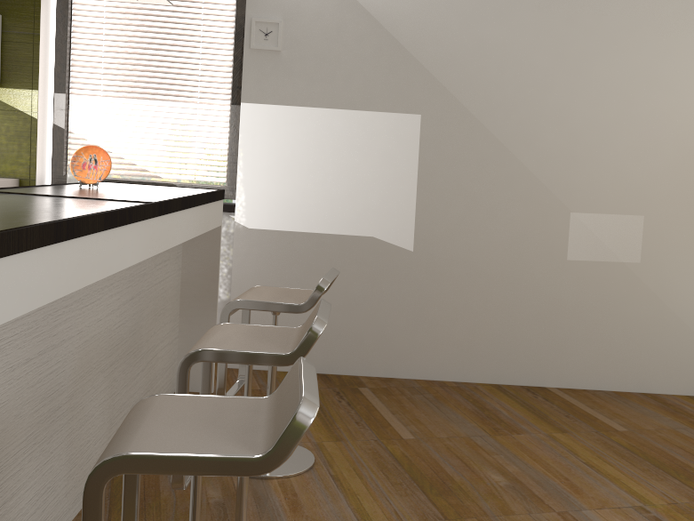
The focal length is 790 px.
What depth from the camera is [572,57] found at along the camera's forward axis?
472cm

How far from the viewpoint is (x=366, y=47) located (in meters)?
4.74

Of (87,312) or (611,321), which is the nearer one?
(87,312)

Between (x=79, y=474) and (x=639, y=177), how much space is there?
3606 mm

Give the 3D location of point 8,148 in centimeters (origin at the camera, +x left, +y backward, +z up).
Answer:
(208, -495, 69)

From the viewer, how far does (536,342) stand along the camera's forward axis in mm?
4944

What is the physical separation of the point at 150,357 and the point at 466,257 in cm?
205

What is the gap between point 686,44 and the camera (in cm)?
471

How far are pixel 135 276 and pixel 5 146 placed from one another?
2060mm

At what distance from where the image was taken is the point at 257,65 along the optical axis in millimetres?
4757

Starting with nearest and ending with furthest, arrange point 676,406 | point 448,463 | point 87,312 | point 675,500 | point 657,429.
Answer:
point 87,312 → point 675,500 → point 448,463 → point 657,429 → point 676,406

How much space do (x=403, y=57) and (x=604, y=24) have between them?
1241mm

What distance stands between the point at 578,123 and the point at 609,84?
0.98 feet

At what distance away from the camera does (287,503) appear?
10.1 feet

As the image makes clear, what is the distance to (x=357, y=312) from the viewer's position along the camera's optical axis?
194 inches

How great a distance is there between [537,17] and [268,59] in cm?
164

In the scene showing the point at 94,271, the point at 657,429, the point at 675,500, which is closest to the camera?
the point at 94,271

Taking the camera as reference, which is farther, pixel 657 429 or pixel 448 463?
pixel 657 429

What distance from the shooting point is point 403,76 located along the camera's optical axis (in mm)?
4754

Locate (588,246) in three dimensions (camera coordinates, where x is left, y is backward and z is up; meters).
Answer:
(-1.51, -4.86, 0.09)

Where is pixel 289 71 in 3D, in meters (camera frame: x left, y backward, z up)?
(0.35, -4.76, 1.14)

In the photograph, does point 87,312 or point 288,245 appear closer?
point 87,312

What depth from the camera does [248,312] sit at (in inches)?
143
